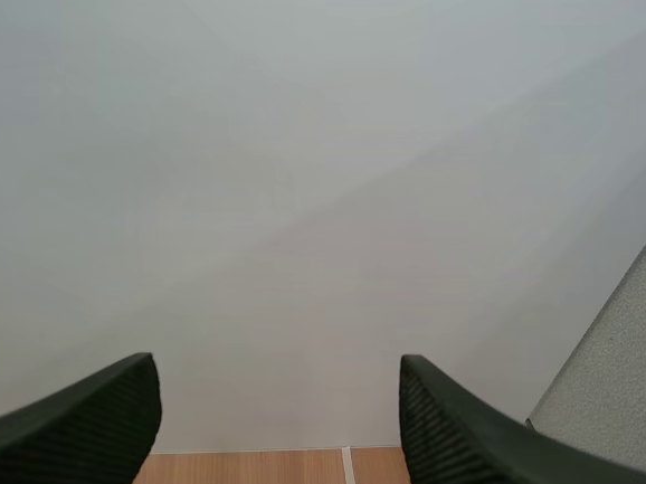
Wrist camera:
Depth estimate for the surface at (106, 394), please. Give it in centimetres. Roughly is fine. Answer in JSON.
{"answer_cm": 9}
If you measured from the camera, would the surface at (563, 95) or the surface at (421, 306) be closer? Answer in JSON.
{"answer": "surface at (563, 95)"}
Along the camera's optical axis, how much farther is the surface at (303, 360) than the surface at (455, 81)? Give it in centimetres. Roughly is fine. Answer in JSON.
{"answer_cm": 16}
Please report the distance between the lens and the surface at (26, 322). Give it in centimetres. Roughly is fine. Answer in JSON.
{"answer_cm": 40}
